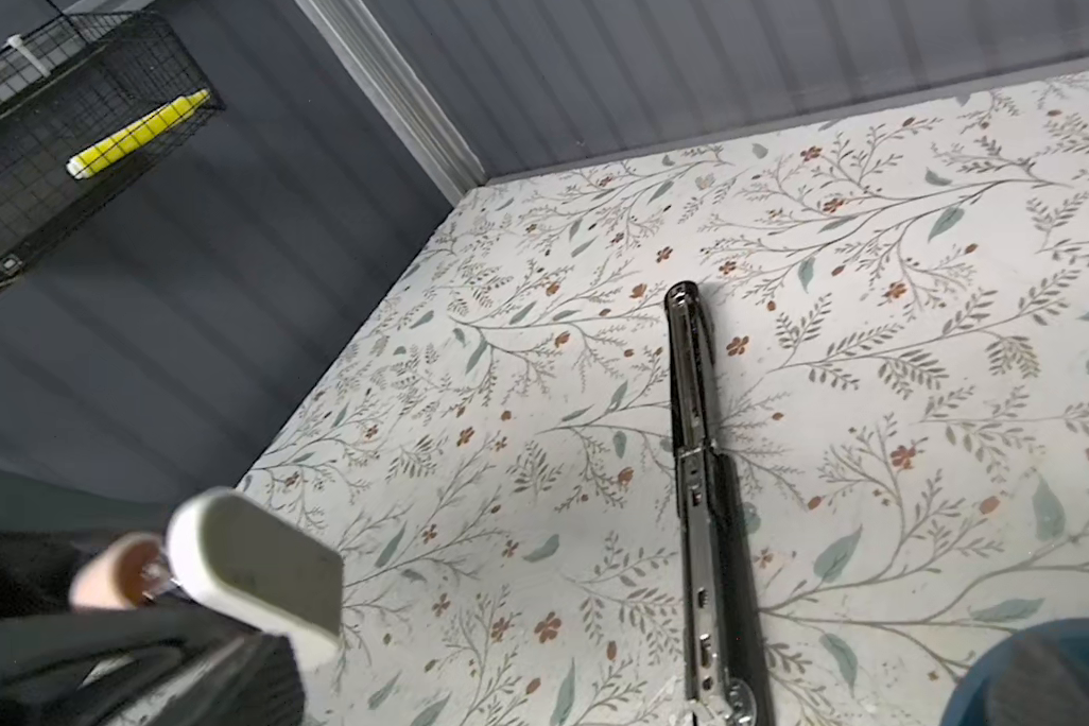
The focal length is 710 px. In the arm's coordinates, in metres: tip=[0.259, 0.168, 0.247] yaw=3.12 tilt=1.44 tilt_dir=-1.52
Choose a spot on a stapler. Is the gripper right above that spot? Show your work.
Stapler: at (709, 530)
Spot straight below the gripper: below the image
Offset right in the image: about -0.071 m
Offset up in the image: about 0.179 m
Image right, in the arm's axes = (cos(yaw), sin(yaw)) = (cos(3.12), sin(3.12)) = (-1.000, 0.022)
Image up, in the arm's axes = (-sin(yaw), cos(yaw)) = (-0.022, -1.000)
Move = offset right * image right + offset up * image up = -0.071 * (-1.000, 0.022) + 0.179 * (-0.022, -1.000) = (0.067, -0.181) m
New position = tip + move = (0.259, 0.168) + (0.067, -0.181) = (0.326, -0.013) m
Distance to move = sqrt(0.067^2 + (-0.181)^2) = 0.193 m
Lined up (within 0.02 m)? 0.193 >= 0.02, so no
